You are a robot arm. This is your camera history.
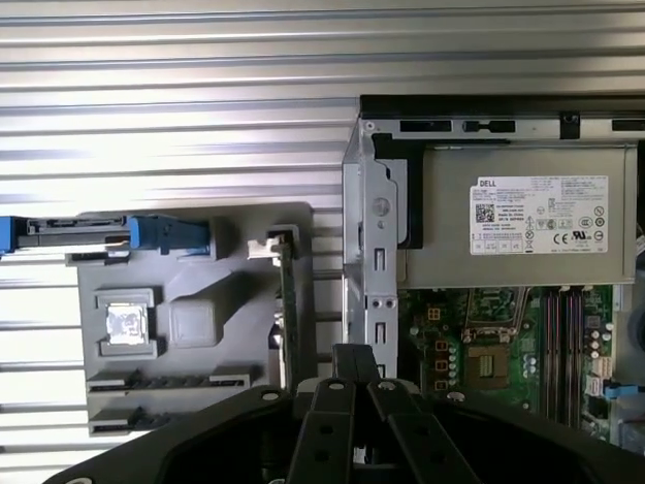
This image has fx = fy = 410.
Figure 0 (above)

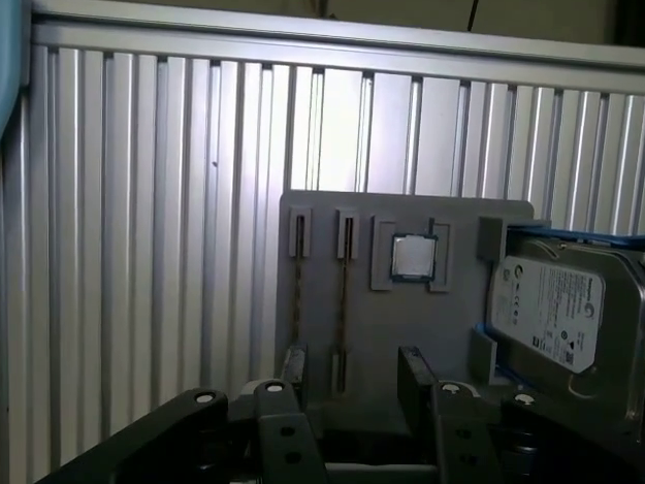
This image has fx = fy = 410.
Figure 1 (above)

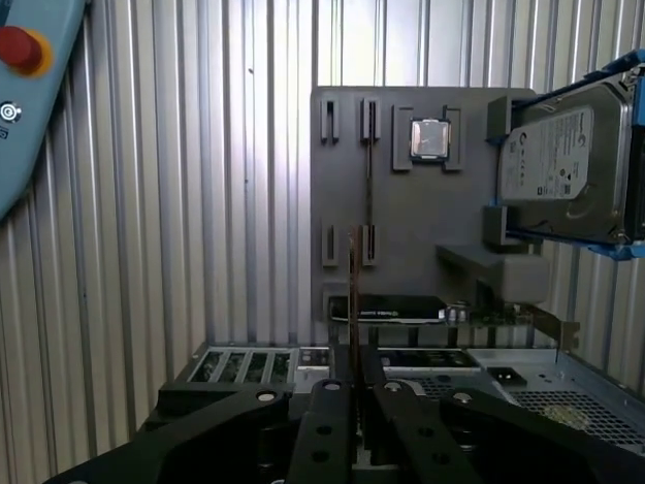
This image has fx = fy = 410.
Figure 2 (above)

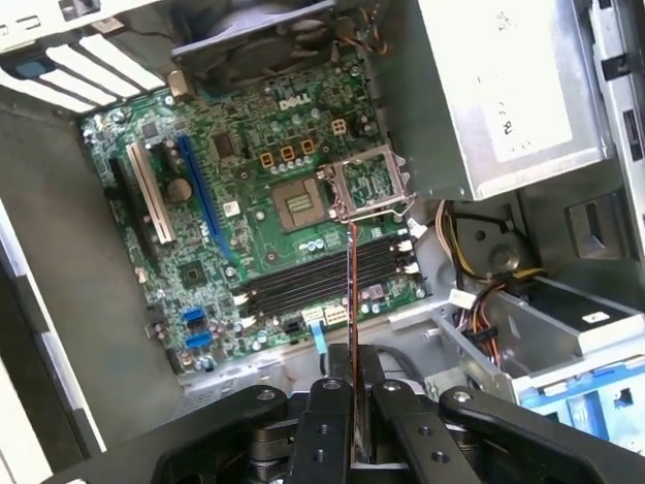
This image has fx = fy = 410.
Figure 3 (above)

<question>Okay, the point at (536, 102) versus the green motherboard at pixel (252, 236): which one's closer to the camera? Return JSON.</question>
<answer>{"result": "point at (536, 102)"}</answer>
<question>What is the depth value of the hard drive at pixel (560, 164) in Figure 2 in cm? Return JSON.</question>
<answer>{"result_cm": 28}</answer>
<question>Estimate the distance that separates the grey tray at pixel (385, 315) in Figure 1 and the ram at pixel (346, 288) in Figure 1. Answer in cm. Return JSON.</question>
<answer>{"result_cm": 4}</answer>
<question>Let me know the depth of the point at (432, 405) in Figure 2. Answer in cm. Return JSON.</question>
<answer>{"result_cm": 11}</answer>
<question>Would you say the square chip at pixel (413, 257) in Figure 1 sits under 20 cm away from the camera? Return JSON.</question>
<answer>{"result": false}</answer>
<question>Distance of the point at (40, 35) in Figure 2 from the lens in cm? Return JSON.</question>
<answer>{"result_cm": 32}</answer>
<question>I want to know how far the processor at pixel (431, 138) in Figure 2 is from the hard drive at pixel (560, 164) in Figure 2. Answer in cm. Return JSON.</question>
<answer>{"result_cm": 11}</answer>
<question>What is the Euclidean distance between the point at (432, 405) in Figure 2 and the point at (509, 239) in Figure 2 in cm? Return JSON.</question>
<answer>{"result_cm": 28}</answer>
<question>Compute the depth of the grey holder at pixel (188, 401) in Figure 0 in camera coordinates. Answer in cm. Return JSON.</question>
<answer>{"result_cm": 37}</answer>
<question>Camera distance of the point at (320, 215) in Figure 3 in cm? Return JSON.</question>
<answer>{"result_cm": 36}</answer>
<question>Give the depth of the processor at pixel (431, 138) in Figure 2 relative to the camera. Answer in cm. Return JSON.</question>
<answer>{"result_cm": 36}</answer>
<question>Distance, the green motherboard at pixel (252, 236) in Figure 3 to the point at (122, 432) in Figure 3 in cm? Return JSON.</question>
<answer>{"result_cm": 18}</answer>
